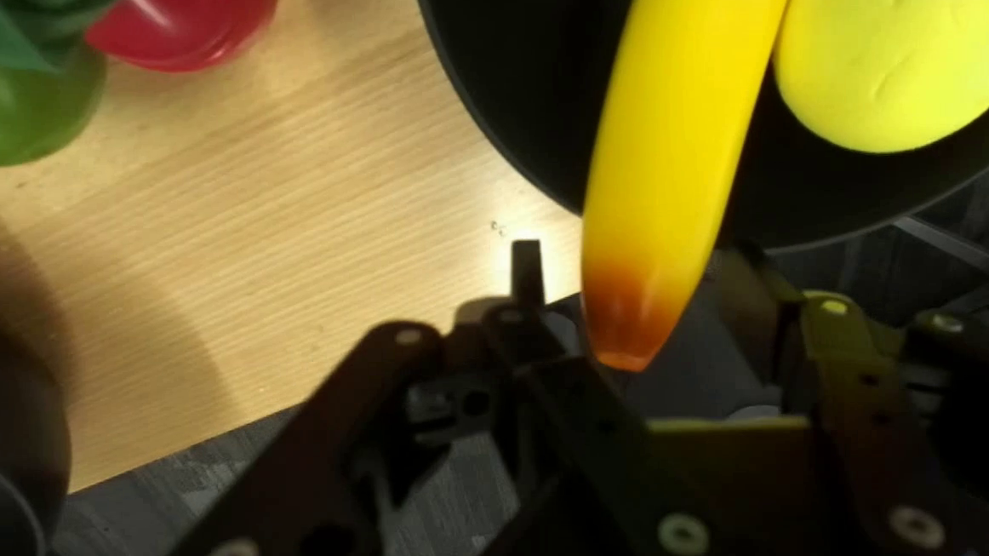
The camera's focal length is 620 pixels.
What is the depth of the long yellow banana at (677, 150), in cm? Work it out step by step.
True span ≈ 3.3 cm
Opposite edges: (599, 127), (736, 168)
Apparent span = √((736 − 599)² + (168 − 127)²) = 143 px
Distance = focal length × true span / apparent span = 620 × 3.3 / 143 = 14.3 cm
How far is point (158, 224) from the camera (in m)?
0.233
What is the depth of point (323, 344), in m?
0.273
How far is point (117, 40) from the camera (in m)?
0.147
